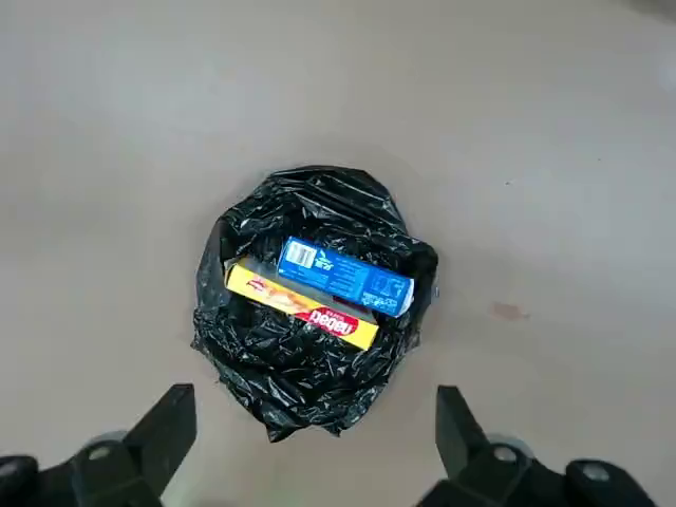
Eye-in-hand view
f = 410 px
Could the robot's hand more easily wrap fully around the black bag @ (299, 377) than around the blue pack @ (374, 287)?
no
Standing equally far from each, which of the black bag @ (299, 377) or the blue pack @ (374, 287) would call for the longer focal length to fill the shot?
the blue pack
